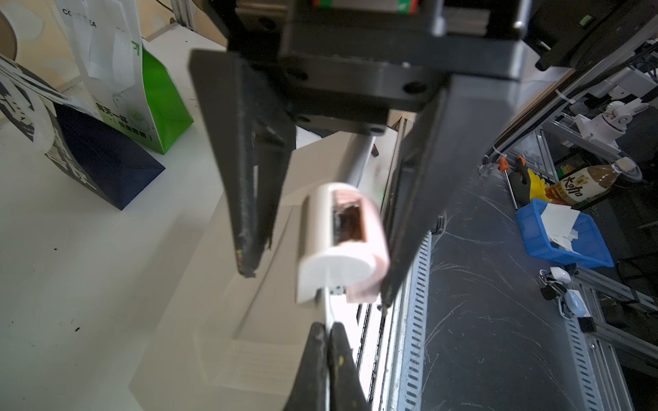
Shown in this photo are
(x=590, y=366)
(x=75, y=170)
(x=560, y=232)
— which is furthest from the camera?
(x=560, y=232)

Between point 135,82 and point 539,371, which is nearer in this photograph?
point 135,82

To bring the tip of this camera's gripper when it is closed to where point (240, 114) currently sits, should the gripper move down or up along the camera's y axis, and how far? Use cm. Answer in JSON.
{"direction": "up", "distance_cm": 7.9}

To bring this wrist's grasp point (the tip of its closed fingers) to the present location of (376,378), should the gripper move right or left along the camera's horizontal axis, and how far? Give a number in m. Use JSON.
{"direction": "right", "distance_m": 0.076}

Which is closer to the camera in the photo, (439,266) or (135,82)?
(135,82)

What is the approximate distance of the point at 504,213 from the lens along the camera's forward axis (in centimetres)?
61.5

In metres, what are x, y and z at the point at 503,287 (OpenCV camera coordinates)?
(0.383, 0.170, 0.501)

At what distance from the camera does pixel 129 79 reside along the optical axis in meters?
0.35

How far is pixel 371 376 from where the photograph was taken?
0.36 metres

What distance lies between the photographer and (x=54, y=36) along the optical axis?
1.488 ft

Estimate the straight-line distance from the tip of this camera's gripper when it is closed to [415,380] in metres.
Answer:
0.38

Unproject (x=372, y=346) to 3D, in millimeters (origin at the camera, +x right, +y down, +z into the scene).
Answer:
(74, 221, 383)

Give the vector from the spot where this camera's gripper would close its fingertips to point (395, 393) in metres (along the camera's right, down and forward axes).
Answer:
(0.105, 0.224, 0.262)

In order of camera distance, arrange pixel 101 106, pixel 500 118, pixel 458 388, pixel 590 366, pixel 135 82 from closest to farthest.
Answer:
pixel 500 118, pixel 135 82, pixel 458 388, pixel 101 106, pixel 590 366

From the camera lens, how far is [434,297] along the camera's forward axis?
0.45 metres

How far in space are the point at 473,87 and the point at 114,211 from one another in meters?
0.51

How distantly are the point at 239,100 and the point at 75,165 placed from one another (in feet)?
1.28

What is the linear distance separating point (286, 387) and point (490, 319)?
1.629ft

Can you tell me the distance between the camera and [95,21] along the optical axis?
32.2cm

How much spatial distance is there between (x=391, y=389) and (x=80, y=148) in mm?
538

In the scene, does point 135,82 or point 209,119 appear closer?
point 209,119

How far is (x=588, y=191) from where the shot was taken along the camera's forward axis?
57.6 centimetres

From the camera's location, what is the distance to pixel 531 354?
44.4 centimetres

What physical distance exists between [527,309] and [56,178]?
923 mm

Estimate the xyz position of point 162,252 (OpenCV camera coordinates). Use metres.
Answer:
(-0.267, 0.072, 0.371)

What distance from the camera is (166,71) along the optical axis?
1.268ft

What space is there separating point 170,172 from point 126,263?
0.549ft
